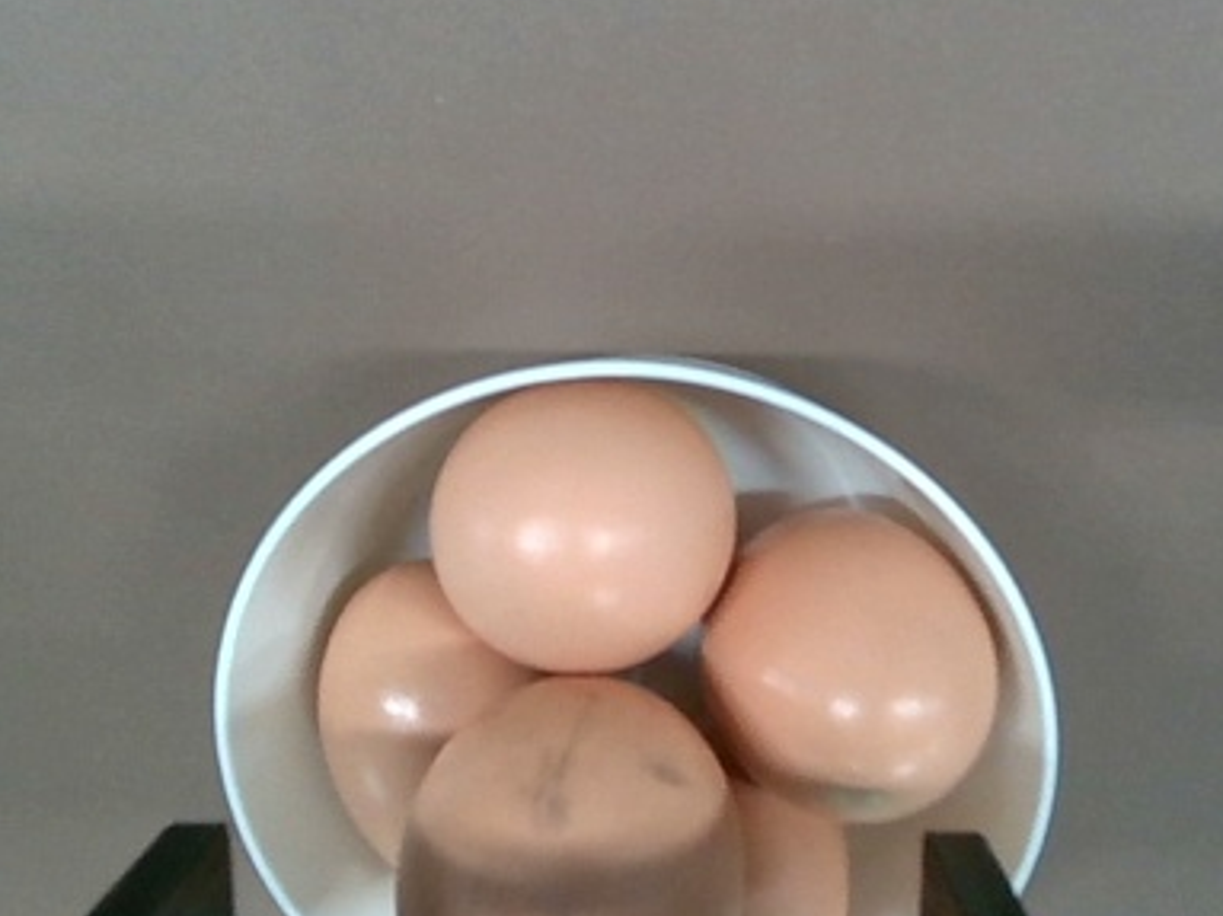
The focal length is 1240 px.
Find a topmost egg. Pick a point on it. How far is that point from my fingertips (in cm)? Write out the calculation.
Where the fingertips would meet: pixel (587, 863), depth ≈ 16.4 cm
Topmost egg: pixel (573, 904), depth ≈ 14.0 cm
Ahead = object depth − fingertip depth = 14.0 − 16.4 = -2.4 cm
Right of the fingertips ≈ 0.0 cm
Down from the fingertips ≈ -0.4 cm
Total distance = √(ahead² + right² + down²) = √((-2.4)² + 0.0² + (-0.4)²) = 2.4 cm
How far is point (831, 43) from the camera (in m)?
0.185
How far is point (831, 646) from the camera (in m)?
0.165
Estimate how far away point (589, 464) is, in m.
0.158
